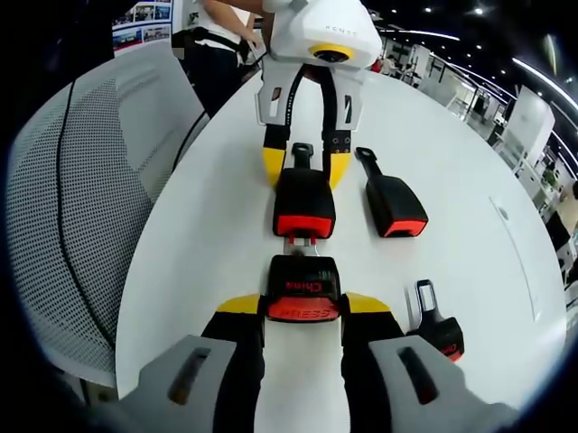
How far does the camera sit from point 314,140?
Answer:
0.283 metres
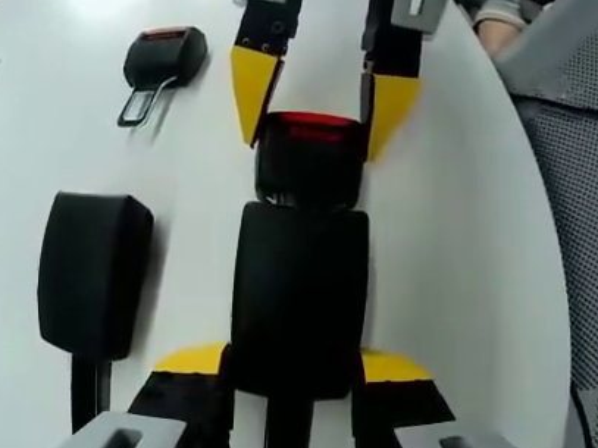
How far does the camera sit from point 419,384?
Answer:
0.080 metres
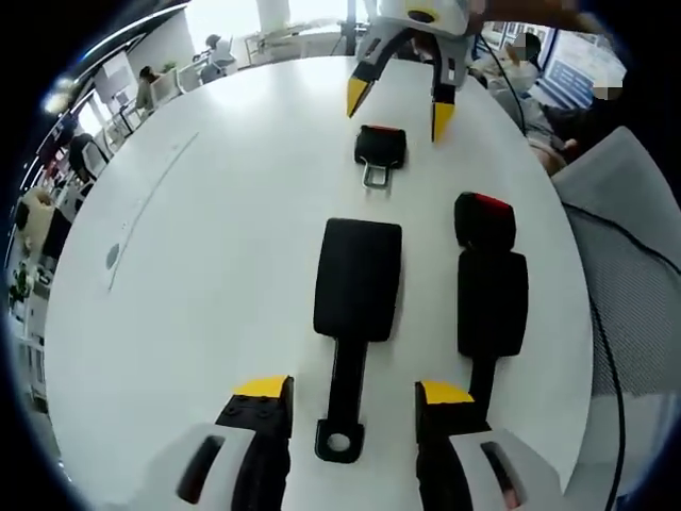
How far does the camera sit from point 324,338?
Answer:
0.142 metres
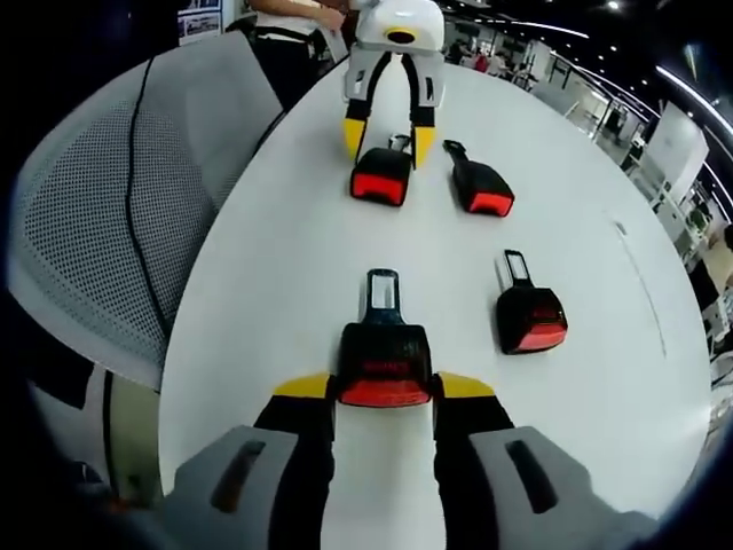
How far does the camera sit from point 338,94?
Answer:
0.450 metres
